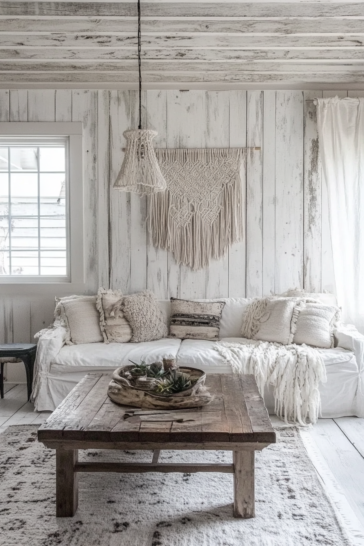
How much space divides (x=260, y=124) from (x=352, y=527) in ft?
10.4

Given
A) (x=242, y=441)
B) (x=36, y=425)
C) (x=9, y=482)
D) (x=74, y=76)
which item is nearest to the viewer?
(x=242, y=441)

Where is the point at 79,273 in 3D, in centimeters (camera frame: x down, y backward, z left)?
(0, -405, 90)

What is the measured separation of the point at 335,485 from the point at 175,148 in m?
2.89

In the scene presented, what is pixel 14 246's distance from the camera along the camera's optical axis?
13.7 feet

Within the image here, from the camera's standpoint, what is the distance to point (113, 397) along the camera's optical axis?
84.0 inches

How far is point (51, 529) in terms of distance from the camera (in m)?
1.82

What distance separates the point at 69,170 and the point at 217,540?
3185 mm

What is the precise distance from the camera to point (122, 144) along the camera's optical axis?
13.2 ft

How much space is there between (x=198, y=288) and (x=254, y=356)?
109 cm

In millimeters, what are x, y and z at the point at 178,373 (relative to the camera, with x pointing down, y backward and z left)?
(487, -2234, 19)

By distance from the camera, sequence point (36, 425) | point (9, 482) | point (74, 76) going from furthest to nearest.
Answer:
point (74, 76)
point (36, 425)
point (9, 482)

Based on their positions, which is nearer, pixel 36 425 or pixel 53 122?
pixel 36 425

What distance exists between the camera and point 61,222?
415cm

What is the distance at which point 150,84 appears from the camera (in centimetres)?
395

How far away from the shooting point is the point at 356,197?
384cm

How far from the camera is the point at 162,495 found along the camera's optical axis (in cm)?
208

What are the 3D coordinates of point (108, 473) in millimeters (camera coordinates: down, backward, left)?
(1013, -2338, 373)

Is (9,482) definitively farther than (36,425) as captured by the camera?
No

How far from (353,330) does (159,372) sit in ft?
6.02

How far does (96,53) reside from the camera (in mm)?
3395

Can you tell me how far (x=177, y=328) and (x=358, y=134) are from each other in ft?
7.20

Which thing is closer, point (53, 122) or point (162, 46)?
point (162, 46)
